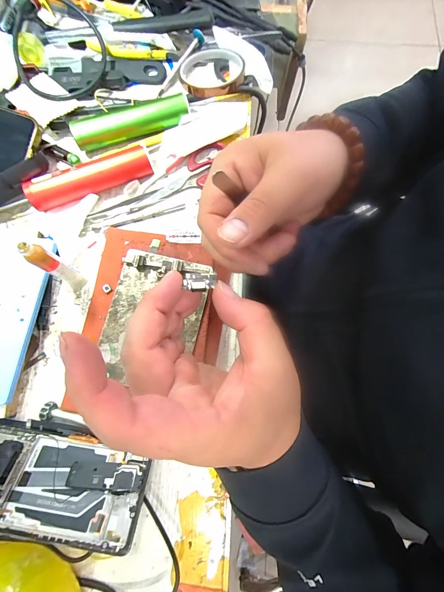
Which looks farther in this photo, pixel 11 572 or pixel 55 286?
pixel 55 286

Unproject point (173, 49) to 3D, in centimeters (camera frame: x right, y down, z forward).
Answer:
(-6.8, -34.4, 37.8)

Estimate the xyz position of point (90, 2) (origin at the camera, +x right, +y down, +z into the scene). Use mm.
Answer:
(-187, -418, 386)

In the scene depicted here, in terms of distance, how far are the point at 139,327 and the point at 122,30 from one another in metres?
0.445

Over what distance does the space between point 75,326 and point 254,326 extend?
0.751 ft

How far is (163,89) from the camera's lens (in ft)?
1.223

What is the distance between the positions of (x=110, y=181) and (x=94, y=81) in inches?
6.06

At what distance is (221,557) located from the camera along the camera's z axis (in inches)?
9.81

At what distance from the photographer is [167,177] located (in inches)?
13.43

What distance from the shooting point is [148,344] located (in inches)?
5.59

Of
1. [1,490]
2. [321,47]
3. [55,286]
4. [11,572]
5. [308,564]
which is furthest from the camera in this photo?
[321,47]

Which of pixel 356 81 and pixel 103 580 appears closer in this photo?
pixel 103 580

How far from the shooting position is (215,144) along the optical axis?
343 millimetres

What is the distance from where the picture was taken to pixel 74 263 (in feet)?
1.025

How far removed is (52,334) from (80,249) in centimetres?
10.0

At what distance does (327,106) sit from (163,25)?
143.1 cm

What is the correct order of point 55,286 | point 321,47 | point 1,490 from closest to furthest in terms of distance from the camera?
point 1,490 → point 55,286 → point 321,47

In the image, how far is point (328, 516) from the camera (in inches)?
6.98

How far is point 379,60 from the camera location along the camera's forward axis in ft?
4.818

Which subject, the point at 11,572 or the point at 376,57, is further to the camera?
the point at 376,57

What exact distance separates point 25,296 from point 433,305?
35.2cm

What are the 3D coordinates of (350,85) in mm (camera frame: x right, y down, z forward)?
(691, -1135, 1460)

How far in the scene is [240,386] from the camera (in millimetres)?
145
